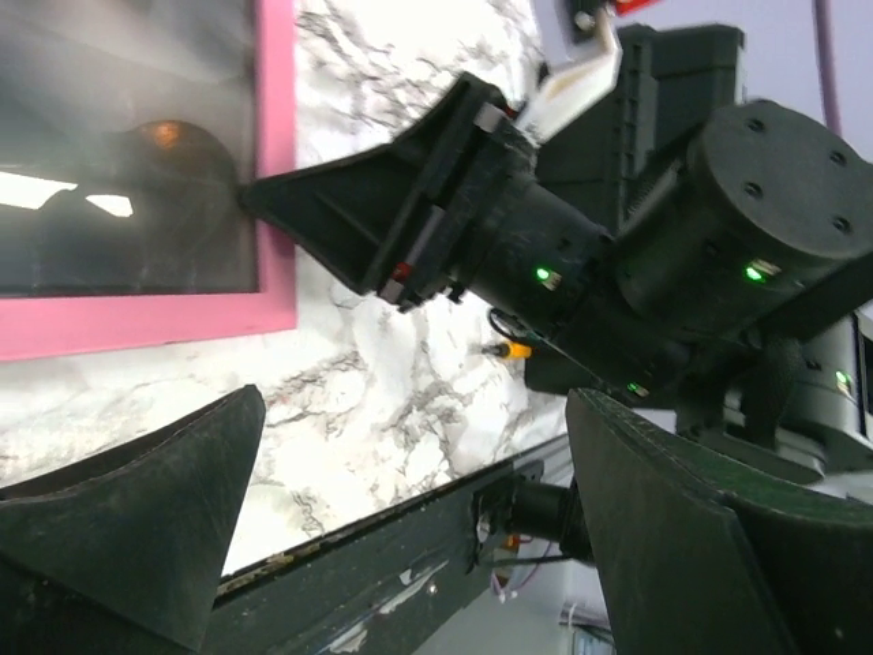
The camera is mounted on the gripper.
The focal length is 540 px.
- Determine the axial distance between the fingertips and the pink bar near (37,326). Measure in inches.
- 1.5 in.
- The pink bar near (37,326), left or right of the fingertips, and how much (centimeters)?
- 13.3 cm to the left.
